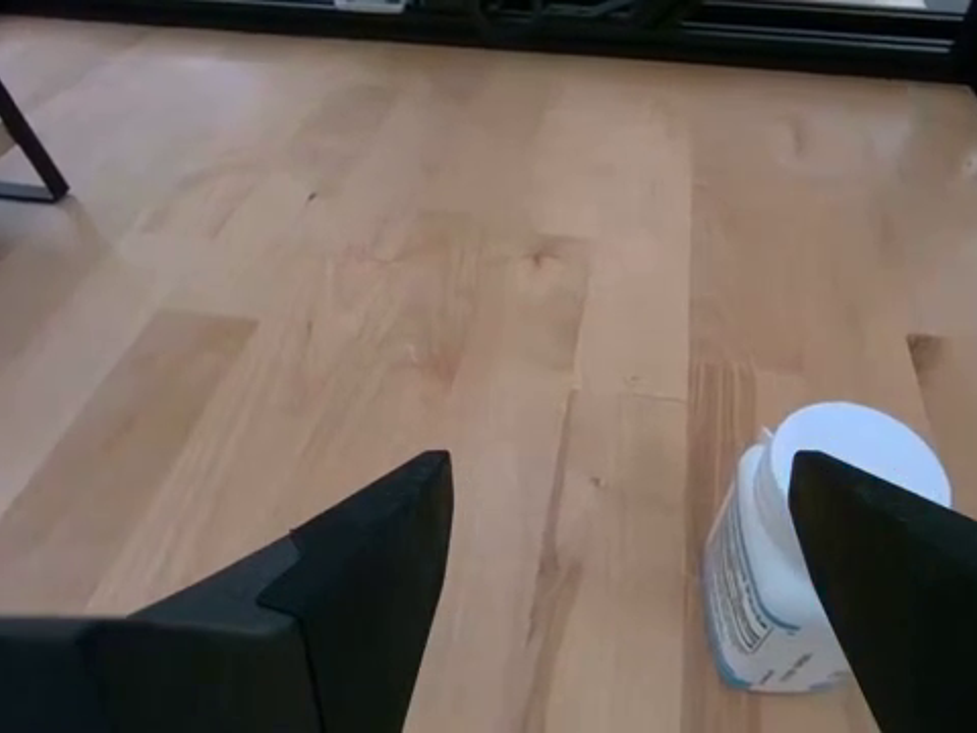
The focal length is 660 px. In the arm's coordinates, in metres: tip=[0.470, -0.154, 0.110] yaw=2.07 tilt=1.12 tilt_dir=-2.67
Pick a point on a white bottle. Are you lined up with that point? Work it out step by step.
White bottle: pixel (778, 652)
Spot straight below the gripper: (571, 704)
Offset right in the picture: about 0.050 m
Offset up in the picture: about 0.001 m
Picture right, in the arm's axes = (cos(yaw), sin(yaw)) = (cos(2.07), sin(2.07)) = (-0.479, 0.878)
Picture up, in the arm's axes = (-sin(yaw), cos(yaw)) = (-0.878, -0.479)
Move = offset right * picture right + offset up * picture up = 0.050 * (-0.479, 0.878) + 0.001 * (-0.878, -0.479) = (-0.025, 0.043) m
Goal = tip + move = (0.470, -0.154) + (-0.025, 0.043) = (0.445, -0.111) m
Distance to move = sqrt((-0.025)^2 + 0.043^2) = 0.050 m
Lined up (within 0.02 m)? 0.050 >= 0.02, so no
